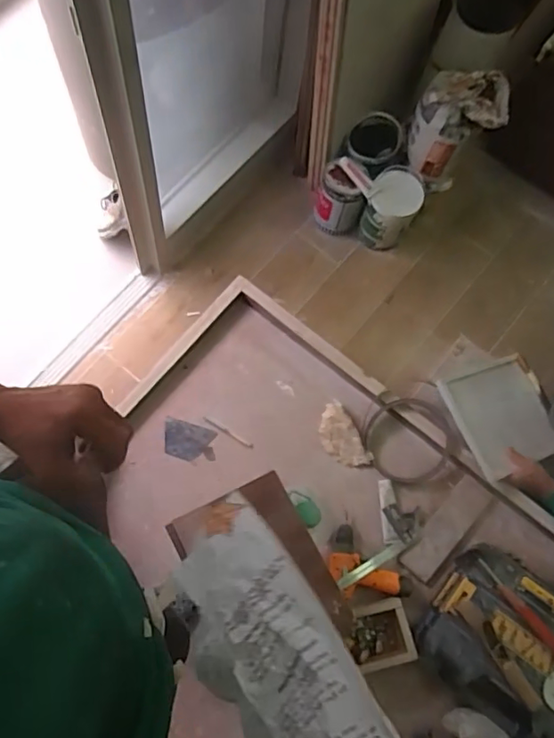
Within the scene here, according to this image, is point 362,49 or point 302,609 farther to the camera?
point 362,49

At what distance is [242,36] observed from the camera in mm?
1924

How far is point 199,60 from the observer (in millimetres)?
1893

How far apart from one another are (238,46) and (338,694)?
2.040 metres

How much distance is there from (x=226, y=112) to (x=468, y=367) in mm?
1214

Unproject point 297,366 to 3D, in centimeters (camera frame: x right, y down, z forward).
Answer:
(5.0, 1.5, 157.4)

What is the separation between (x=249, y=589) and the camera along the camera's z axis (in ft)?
1.213

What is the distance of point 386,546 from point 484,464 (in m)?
0.333

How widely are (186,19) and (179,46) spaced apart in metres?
0.085

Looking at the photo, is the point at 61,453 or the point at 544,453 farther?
the point at 544,453

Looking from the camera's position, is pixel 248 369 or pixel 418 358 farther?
pixel 418 358

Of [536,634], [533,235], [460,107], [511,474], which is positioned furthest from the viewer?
[533,235]

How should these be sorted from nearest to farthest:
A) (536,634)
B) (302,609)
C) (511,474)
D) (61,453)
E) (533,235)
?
(302,609)
(61,453)
(536,634)
(511,474)
(533,235)

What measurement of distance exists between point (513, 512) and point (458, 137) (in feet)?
3.920

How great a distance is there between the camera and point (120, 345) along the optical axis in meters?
1.982

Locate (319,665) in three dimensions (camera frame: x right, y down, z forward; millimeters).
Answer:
(24, 174, 305)

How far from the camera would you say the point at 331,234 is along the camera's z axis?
217.7cm

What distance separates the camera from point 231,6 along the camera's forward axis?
72.37 inches

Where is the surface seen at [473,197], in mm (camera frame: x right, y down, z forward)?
(779, -655, 2453)

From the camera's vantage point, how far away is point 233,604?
1.229ft

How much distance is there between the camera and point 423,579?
1.381 meters

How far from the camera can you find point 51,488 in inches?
28.07

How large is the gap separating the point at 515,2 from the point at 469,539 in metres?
1.686
